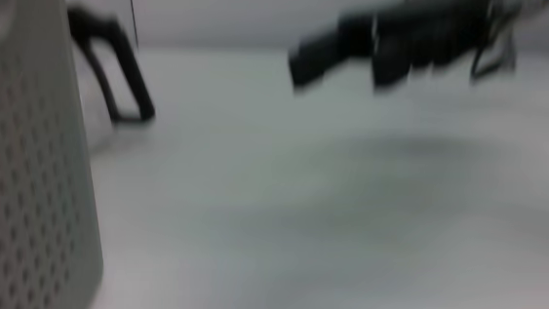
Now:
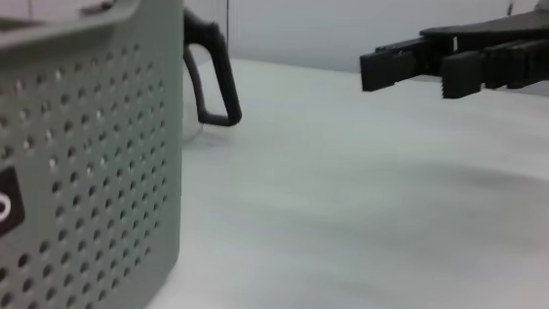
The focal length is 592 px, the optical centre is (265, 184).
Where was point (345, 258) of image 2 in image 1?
[275, 244]
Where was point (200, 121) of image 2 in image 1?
[113, 120]
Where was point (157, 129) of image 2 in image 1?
[55, 145]
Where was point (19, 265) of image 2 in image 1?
out of view
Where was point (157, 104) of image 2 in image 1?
[51, 120]
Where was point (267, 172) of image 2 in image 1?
[188, 166]
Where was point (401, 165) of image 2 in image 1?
[320, 140]
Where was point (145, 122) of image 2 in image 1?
[40, 140]
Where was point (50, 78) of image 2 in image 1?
out of view
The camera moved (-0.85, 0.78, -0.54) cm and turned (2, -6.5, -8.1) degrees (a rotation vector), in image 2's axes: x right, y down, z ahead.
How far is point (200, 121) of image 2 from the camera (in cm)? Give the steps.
Same point in image 1: (113, 120)
Lens distortion: small
With the camera's turn undone = (113, 120) rotated by (-2, 6.5, 8.1) degrees = (192, 126)
Parallax in x = 192 - 200 = -8 px, too small to triangulate
Estimated depth ≈ 54.3 cm
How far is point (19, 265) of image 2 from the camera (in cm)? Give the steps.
Same point in image 1: out of view, so can't triangulate
Estimated depth ≈ 20.8 cm
